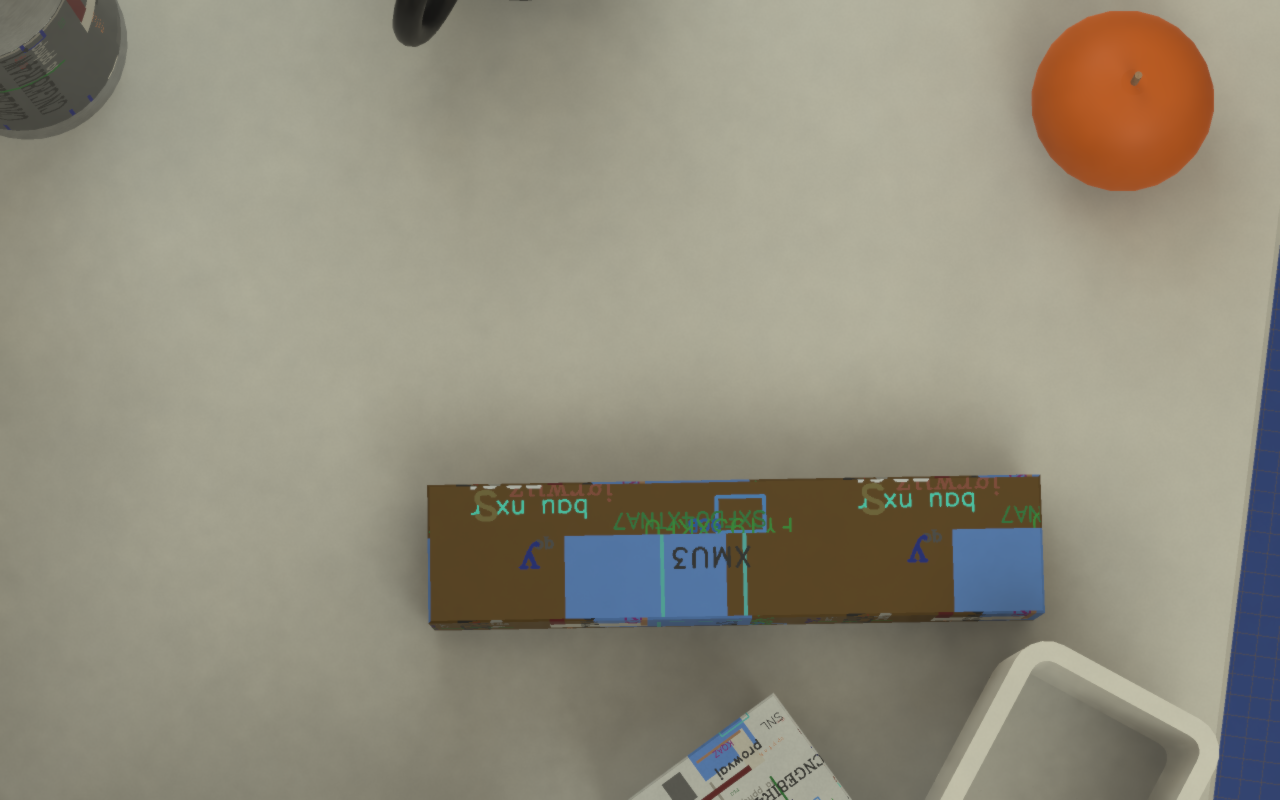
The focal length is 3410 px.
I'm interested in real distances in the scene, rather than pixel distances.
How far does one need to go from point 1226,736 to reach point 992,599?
1003 mm

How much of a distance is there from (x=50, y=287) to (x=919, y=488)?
30.8 cm

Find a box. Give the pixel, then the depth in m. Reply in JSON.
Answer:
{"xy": [735, 552], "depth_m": 1.130}

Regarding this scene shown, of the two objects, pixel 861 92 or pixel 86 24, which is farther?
pixel 861 92

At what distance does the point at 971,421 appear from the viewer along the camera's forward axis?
1.173 metres

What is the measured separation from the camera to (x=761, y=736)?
1105 millimetres

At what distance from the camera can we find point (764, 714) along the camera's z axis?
1106 millimetres

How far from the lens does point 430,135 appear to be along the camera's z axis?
1.187 meters

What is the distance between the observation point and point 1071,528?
1168 mm

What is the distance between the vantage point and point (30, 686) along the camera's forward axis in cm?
116.2

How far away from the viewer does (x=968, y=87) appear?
1.189 meters

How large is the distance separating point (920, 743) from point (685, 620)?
0.094 m

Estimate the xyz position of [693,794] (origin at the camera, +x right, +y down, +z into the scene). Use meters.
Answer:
(0.017, 0.128, 1.103)

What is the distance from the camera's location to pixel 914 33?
1.191 metres

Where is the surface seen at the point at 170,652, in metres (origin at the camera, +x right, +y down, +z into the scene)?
(-0.160, 0.086, 1.163)

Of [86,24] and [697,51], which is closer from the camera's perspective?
[86,24]

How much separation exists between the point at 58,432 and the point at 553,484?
17.7cm
